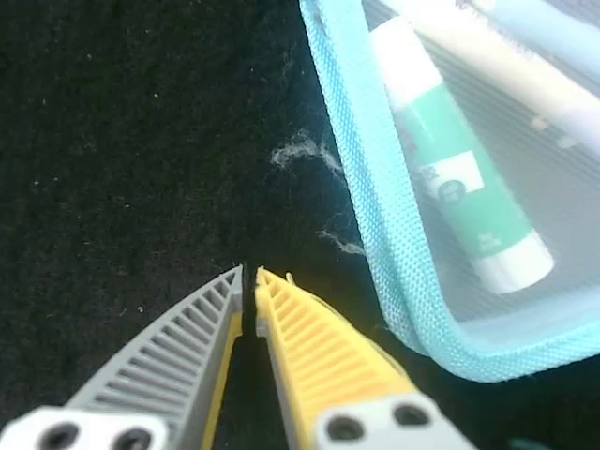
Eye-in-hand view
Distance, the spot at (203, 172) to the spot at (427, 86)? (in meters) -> 0.071
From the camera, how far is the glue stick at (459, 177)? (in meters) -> 0.121
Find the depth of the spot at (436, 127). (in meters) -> 0.122
